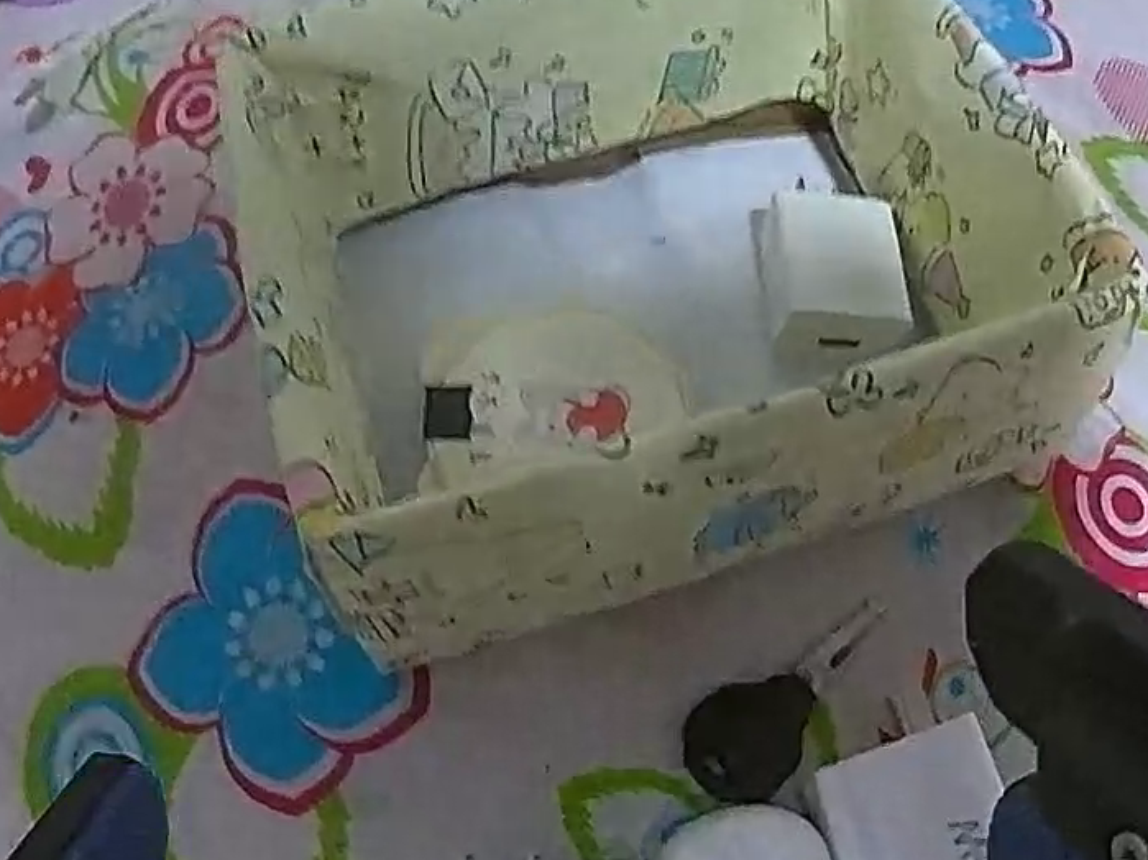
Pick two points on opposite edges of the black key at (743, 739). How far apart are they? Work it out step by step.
Real size ≈ 3.4 cm
Endpoints: (682, 744), (807, 735)
Size in the image = sqrt((807 - 682)^2 + (744 - 735)^2) = 125 px
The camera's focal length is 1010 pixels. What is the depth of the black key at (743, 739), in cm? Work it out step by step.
Distance from the camera = focal length * real size / size in the image = 1010 * 3.4 / 125 = 27.5 cm
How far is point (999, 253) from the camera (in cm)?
25.4
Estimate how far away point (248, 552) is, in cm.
28.7
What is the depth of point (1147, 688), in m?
0.07
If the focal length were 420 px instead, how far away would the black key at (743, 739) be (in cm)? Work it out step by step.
Distance from the camera = focal length * real size / size in the image = 420 * 3.4 / 125 = 11.4 cm
